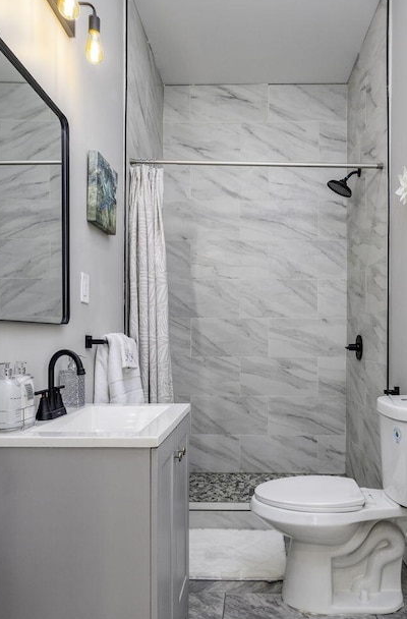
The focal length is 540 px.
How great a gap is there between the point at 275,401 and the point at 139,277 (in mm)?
1399

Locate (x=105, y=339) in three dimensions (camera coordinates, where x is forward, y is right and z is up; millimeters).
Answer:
(2246, -395, -126)

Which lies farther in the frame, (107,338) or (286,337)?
(286,337)

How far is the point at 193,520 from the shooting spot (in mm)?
2735

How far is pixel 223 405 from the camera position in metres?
3.67

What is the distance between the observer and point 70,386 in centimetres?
181

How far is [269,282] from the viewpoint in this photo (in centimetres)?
369

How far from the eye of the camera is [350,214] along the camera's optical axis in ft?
11.6

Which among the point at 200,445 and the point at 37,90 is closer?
the point at 37,90

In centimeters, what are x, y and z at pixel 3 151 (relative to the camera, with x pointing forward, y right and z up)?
(145, -50, 40)

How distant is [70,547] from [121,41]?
7.75 feet

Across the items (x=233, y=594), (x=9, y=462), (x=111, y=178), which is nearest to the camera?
(x=9, y=462)

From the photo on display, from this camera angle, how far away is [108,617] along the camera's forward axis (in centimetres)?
122

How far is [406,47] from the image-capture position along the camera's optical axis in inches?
94.6

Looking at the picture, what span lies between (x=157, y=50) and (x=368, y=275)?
187 centimetres

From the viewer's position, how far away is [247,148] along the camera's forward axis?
3.78m

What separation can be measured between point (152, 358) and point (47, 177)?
126cm

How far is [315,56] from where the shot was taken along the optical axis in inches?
134

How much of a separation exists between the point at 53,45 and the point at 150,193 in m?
1.11

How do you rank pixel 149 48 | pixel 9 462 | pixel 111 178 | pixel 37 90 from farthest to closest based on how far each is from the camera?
pixel 149 48 > pixel 111 178 > pixel 37 90 > pixel 9 462

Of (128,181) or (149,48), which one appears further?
(149,48)

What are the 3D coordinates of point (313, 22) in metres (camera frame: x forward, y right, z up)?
(3.06, 0.61, 1.57)

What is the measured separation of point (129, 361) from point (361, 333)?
1521 mm
